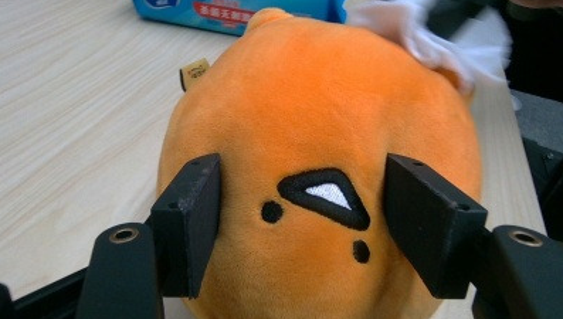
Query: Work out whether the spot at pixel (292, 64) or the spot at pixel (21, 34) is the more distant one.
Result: The spot at pixel (21, 34)
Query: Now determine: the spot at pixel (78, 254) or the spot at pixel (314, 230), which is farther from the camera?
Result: The spot at pixel (78, 254)
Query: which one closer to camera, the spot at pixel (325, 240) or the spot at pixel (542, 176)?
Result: The spot at pixel (325, 240)
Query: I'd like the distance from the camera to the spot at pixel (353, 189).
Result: About 88 mm
